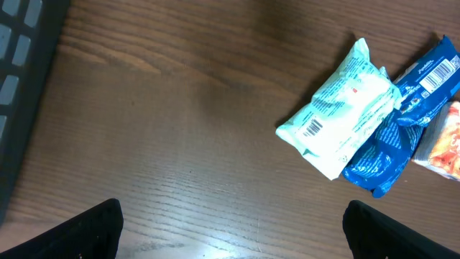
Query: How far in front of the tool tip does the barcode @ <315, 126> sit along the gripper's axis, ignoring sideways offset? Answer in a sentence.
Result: The along-axis distance from the fingertips to the barcode @ <315, 126> works out to 14.7 centimeters.
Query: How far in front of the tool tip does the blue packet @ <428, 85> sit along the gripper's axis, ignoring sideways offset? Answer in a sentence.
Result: The along-axis distance from the fingertips to the blue packet @ <428, 85> works out to 16.5 centimeters.
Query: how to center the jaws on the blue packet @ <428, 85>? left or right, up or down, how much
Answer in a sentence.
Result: To center the blue packet @ <428, 85> on the tool axis, the gripper moves 20.4 centimeters right and 0.8 centimeters up.
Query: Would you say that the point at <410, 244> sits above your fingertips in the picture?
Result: No.
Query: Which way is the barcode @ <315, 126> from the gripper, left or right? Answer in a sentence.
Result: To line up with the barcode @ <315, 126>, the gripper must shift right.
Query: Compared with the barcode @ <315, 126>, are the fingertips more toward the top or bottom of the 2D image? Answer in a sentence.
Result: The fingertips are closer to the bottom edge than the barcode @ <315, 126>.
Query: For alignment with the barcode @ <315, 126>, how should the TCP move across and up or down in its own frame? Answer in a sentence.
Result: Aligning the claw with the barcode @ <315, 126> in the end effector's frame takes 8.6 centimeters right and 3.0 centimeters down.
